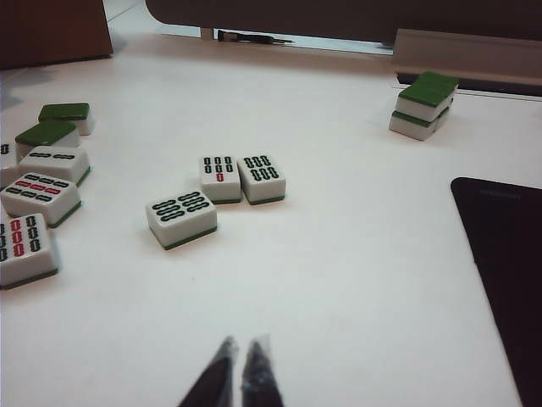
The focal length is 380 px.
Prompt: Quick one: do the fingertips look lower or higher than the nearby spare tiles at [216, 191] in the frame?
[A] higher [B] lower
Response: B

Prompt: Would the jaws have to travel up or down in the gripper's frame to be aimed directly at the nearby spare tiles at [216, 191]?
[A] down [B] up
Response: A

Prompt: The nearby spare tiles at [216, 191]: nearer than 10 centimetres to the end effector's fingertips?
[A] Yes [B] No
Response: B

